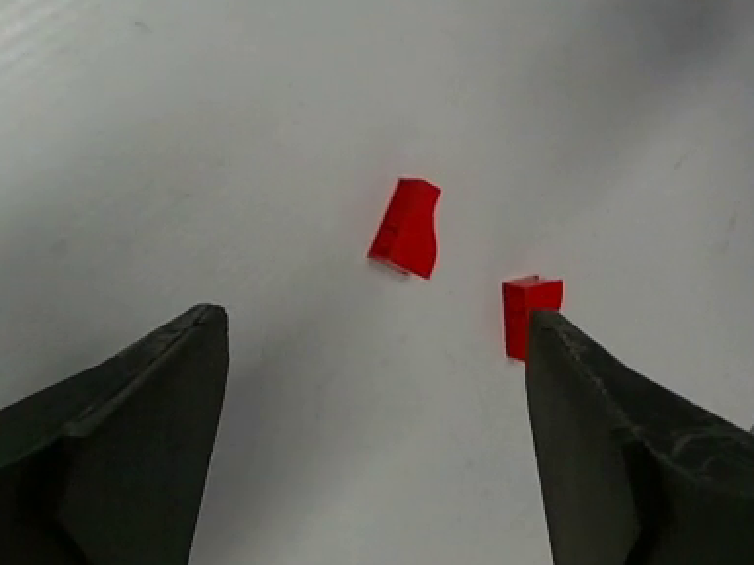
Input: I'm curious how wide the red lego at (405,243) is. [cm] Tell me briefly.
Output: About 1.9cm, judging by the image.
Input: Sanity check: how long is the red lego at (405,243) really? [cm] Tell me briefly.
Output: That's around 3.3cm.
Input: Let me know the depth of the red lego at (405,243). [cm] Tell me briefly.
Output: It's about 27.4cm away.
